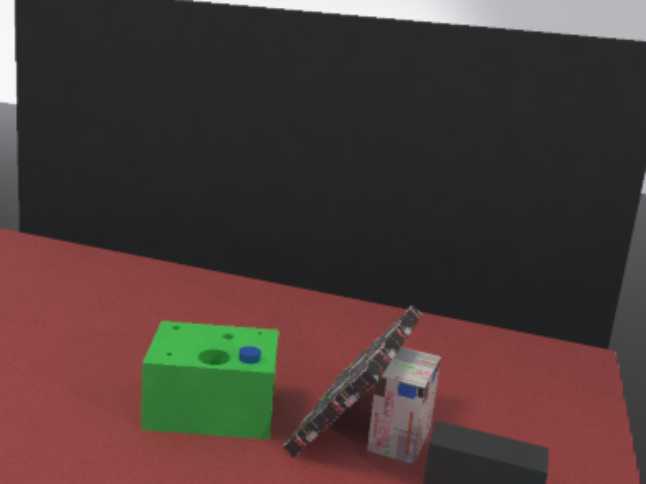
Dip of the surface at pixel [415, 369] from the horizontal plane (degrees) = 0
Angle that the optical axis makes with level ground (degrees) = 18
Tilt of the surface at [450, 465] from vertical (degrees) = 0
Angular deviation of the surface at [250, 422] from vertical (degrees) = 0
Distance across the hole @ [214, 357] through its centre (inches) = 1.4
